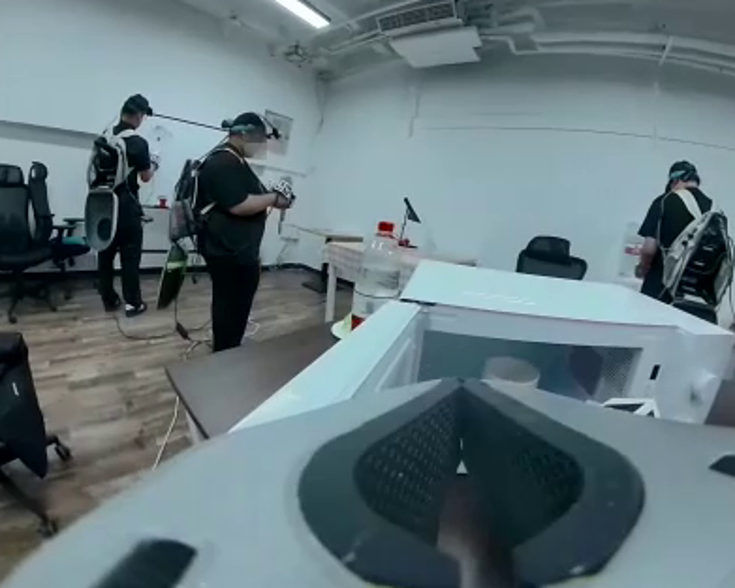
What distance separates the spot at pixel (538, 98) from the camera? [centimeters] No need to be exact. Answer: The camera is 192 centimeters from the spot at pixel (538, 98).
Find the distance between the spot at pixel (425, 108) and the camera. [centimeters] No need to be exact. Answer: Depth: 275 centimeters.
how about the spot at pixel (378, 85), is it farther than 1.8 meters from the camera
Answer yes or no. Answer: yes
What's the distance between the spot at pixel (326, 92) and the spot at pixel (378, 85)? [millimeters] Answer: About 1090 millimeters apart.
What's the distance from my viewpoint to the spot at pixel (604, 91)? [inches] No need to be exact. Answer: It's about 58 inches away.
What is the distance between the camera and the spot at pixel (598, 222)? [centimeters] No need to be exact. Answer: I'd estimate 181 centimeters.
